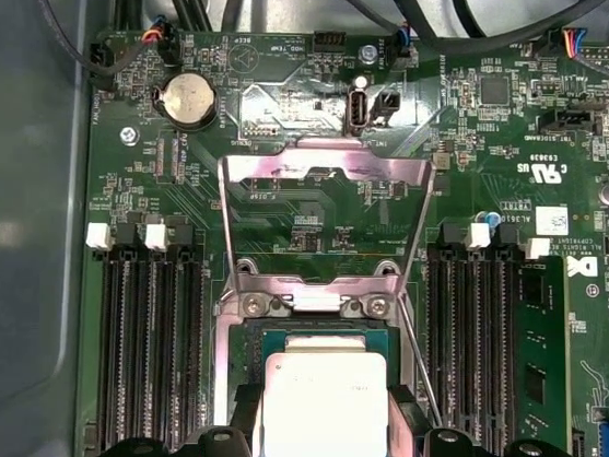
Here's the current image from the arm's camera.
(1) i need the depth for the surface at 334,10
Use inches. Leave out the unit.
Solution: 7.4
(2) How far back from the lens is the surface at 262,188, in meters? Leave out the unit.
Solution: 0.170
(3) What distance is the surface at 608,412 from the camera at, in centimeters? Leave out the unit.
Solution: 17.0
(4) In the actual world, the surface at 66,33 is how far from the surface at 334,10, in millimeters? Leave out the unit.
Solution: 109
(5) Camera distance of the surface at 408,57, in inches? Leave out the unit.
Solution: 6.5
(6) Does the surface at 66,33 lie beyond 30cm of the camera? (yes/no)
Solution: No
